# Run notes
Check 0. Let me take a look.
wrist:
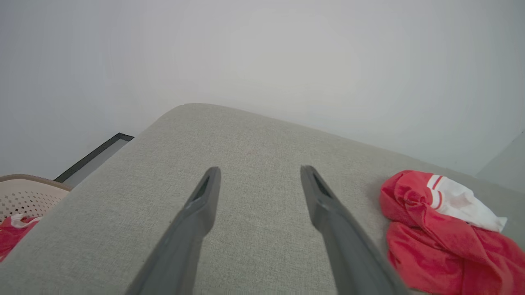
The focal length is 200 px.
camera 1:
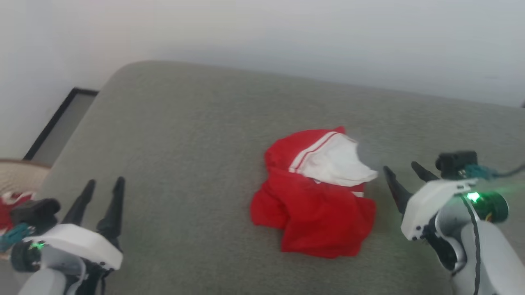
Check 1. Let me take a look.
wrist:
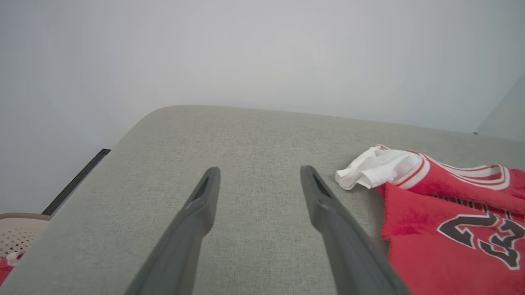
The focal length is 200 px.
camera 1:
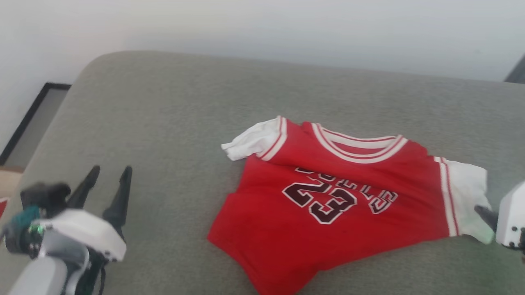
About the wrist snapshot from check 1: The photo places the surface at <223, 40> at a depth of 0.52 m.
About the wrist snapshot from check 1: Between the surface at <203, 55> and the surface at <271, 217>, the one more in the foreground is the surface at <271, 217>.
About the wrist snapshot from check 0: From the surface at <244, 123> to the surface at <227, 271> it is 0.30 m.
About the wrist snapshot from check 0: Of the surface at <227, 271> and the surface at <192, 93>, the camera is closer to the surface at <227, 271>.
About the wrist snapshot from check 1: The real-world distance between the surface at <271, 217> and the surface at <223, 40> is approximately 0.46 m.
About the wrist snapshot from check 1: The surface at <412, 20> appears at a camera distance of 0.48 m.
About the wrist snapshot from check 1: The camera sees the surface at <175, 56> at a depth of 0.55 m.
